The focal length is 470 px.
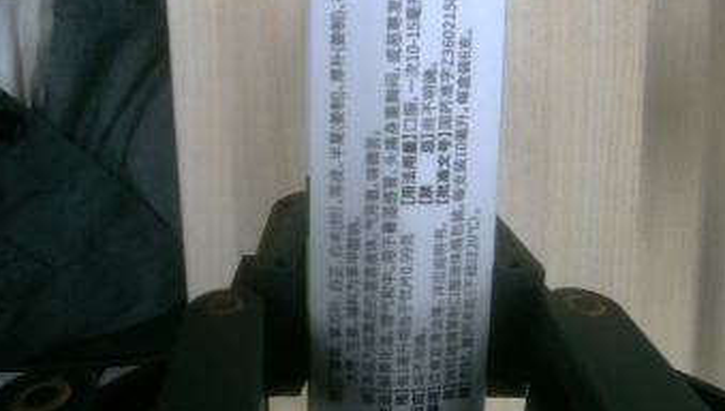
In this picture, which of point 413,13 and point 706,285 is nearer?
point 413,13

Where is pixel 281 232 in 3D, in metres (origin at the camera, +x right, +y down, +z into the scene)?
(-0.016, 0.005, 0.090)

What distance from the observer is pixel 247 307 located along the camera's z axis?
2.80 inches

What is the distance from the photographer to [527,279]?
0.079m

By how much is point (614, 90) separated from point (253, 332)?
15.0 cm

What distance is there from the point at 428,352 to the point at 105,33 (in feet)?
0.786

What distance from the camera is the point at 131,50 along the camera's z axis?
0.239 m

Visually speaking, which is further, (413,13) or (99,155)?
(99,155)

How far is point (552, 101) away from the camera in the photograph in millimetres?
161

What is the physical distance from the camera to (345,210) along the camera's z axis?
70 millimetres

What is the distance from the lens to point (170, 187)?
26.5 centimetres

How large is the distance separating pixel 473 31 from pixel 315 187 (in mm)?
32

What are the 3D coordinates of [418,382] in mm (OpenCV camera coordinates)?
(9, 28, 76)

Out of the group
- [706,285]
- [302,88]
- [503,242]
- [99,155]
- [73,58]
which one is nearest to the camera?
[503,242]

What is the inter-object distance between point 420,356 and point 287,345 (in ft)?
0.071

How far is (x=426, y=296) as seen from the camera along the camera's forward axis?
73 millimetres

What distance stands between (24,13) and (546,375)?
265 millimetres

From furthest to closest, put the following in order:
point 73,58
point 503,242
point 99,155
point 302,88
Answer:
1. point 99,155
2. point 73,58
3. point 302,88
4. point 503,242

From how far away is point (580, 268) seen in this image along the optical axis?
0.172m

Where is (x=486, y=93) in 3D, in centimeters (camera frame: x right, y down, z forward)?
(1.8, -1.7, 7.0)

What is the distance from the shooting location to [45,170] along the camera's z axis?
22.8 centimetres

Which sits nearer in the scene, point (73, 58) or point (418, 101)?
point (418, 101)

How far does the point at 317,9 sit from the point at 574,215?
0.444 feet
